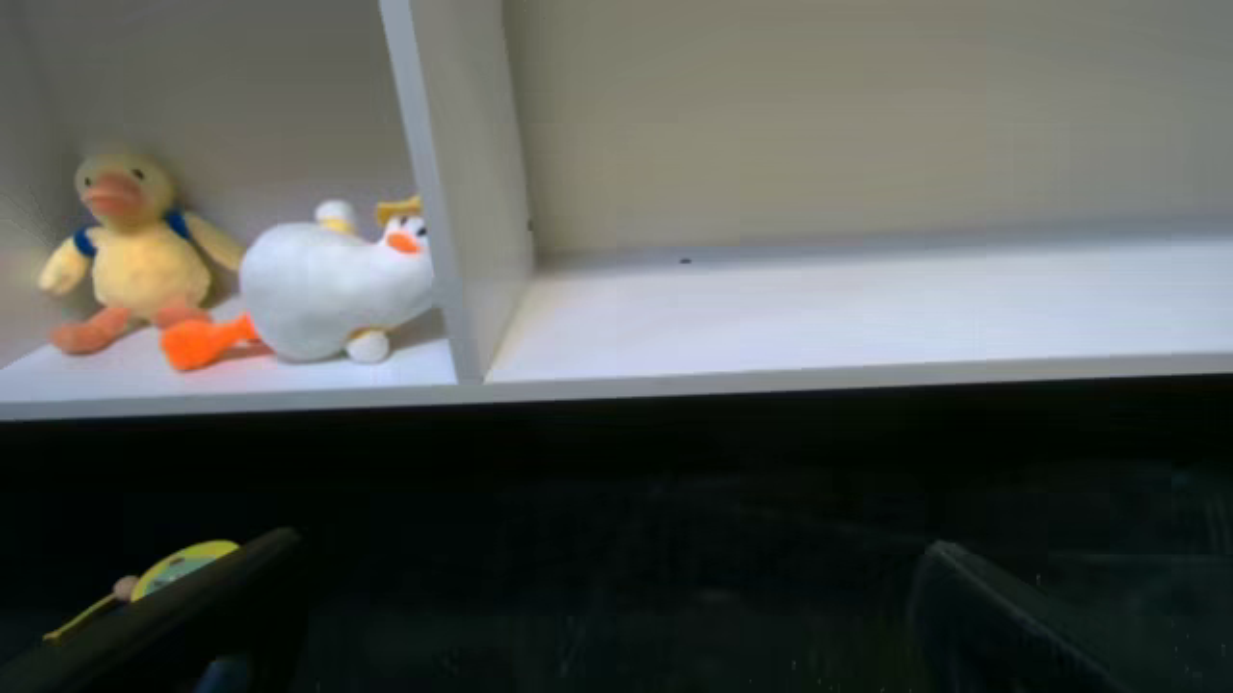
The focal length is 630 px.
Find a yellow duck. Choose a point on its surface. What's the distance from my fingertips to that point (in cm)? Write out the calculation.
Where the fingertips would meet: pixel (615, 546), depth ≈ 9.9 cm
Yellow duck: pixel (151, 276), depth ≈ 40.6 cm
Ahead = object depth - fingertip depth = 40.6 - 9.9 = 30.7 cm
Right of the fingertips ≈ -30.0 cm
Down from the fingertips ≈ -8.0 cm
Distance = sqrt(ahead^2 + right^2 + down^2) = sqrt(30.7^2 + (-30.0)^2 + (-8.0)^2) = 43.7 cm
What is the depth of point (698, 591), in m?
0.301
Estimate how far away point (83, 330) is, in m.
0.397
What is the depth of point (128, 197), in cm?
39.4
